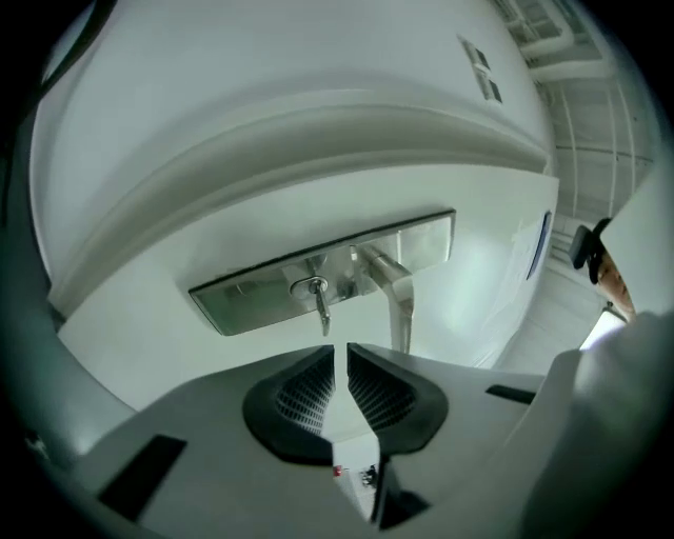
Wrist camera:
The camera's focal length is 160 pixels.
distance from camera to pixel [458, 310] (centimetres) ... 28.4
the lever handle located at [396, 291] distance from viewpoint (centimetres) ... 12.6
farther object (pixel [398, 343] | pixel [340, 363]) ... pixel [340, 363]
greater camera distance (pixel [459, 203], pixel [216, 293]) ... pixel [459, 203]
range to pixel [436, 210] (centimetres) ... 17.2
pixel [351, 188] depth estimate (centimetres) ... 14.4
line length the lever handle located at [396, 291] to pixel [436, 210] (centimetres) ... 12.5
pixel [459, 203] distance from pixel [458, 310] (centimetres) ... 22.6
